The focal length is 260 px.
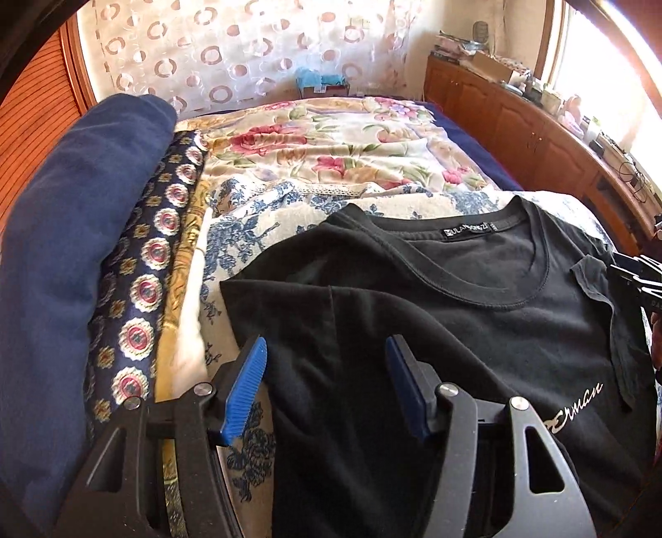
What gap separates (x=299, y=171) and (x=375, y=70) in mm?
1469

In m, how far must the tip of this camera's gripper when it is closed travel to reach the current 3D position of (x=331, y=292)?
0.028

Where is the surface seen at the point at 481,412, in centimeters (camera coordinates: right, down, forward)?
(5.0, 4.2, 6.2)

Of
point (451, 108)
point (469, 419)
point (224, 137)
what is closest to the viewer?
point (469, 419)

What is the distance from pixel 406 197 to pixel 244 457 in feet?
0.703

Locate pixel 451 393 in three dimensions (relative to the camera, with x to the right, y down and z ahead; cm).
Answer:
(4.0, 3.6, 6.8)

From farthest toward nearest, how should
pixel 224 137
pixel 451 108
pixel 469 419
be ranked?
pixel 451 108 > pixel 224 137 > pixel 469 419

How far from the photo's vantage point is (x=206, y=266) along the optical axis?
15.8 centimetres

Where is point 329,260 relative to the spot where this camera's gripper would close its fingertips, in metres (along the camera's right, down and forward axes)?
(0.003, -0.046, 0.022)

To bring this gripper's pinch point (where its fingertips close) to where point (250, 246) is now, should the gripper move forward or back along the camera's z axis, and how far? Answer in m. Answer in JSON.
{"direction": "forward", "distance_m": 0.038}

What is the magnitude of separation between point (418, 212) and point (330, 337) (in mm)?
129

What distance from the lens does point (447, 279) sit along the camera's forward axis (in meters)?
0.150

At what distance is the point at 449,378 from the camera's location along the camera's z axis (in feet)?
0.361

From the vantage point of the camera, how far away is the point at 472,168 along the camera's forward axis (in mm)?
679

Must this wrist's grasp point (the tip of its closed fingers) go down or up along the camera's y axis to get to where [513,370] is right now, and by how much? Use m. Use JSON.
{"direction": "down", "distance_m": 0.021}

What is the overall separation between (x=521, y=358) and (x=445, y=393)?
104 mm

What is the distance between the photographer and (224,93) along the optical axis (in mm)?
1292

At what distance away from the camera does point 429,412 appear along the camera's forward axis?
6.4 cm

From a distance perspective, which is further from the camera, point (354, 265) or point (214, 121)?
point (214, 121)

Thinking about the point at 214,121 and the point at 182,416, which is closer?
the point at 182,416

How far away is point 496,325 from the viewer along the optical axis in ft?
0.445

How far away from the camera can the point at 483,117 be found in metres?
1.108

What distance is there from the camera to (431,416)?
0.208 ft

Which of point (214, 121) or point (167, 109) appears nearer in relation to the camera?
point (167, 109)

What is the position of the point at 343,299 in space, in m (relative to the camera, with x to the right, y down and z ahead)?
(0.009, 0.010, 0.130)

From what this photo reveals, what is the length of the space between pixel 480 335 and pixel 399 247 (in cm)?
7.5

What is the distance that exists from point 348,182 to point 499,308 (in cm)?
53.2
